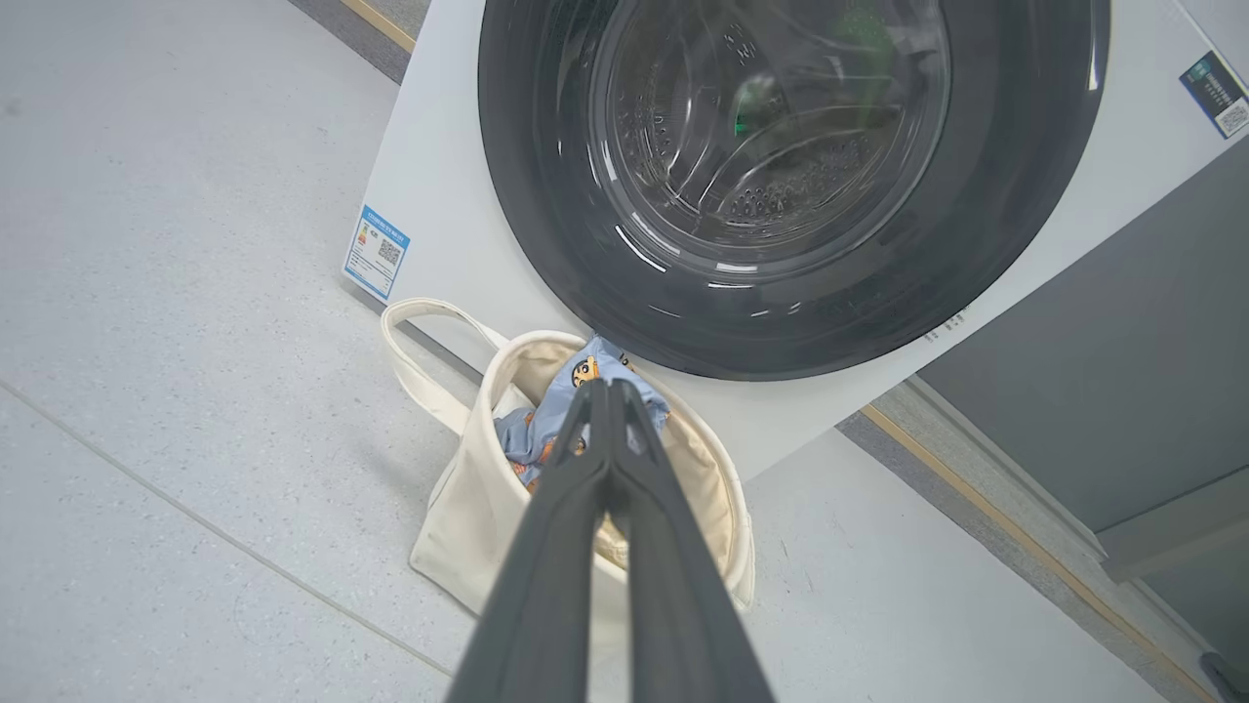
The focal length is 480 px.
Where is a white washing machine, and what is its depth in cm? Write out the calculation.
Location: (756, 184)
Opposite edges: (350, 238), (1105, 238)
Span in the image = 1105 − 350 = 755 px
True span ≈ 84.4 cm
Distance from the camera = focal length × true span ÷ span in the image = 480 × 84.4 ÷ 755 = 53.7 cm
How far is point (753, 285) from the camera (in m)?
0.530
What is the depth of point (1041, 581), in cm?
161.7
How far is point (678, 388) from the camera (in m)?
0.627
